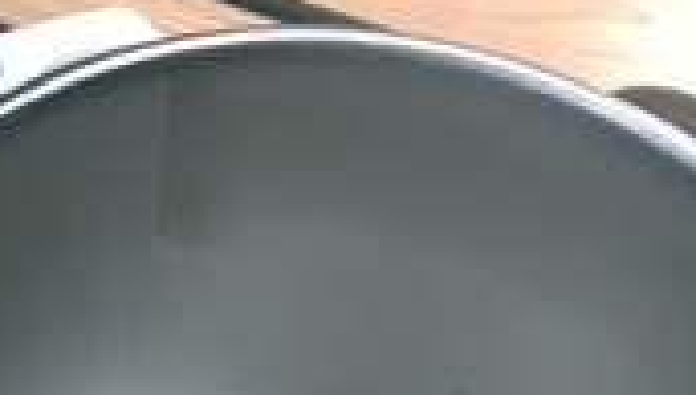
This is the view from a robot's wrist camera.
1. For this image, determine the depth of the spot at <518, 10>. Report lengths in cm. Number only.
31.8
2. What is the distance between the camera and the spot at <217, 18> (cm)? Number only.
30.5
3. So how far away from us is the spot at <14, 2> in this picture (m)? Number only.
0.303
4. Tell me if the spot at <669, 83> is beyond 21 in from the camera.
No.
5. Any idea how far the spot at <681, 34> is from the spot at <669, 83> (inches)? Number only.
1.0
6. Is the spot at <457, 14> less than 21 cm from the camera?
No.
